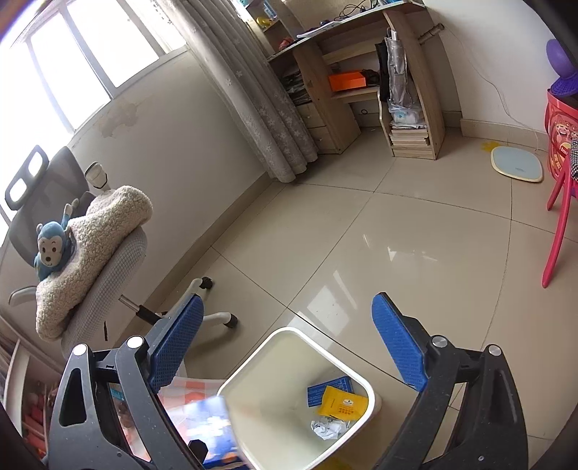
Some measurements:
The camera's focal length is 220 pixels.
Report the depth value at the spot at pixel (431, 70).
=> Its depth is about 71.6 centimetres.
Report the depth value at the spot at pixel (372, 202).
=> Its depth is about 86.6 centimetres.
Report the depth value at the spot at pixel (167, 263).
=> Its depth is about 116.7 centimetres.
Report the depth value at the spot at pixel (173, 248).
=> Its depth is about 117.6 centimetres.
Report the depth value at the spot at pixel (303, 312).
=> Its depth is about 68.7 centimetres.
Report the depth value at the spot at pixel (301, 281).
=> Its depth is about 78.2 centimetres.
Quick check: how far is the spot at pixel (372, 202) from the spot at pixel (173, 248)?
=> Looks like 107.9 centimetres.
